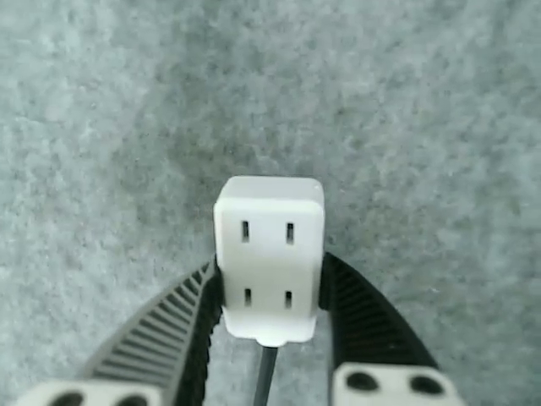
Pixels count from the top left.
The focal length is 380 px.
Query: Can you measure the white two-outlet socket block at 270,228 to the point at 334,141?
Result: Approximately 4.6cm.
Query: Checking: how far is the white two-outlet socket block at 270,228 from my camera right now?
Result: Roughly 10.8cm from the viewpoint.
Query: For this image, determine the depth of the point at 224,101.
Result: 14.4cm, roughly.
